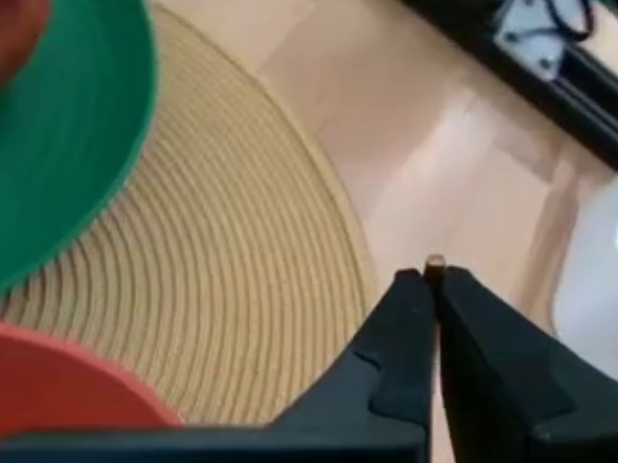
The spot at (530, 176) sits 38.4cm from the camera.
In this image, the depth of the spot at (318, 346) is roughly 27.3cm.
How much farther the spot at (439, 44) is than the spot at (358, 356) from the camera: 33.6cm.
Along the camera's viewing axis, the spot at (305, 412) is 6.2cm out.
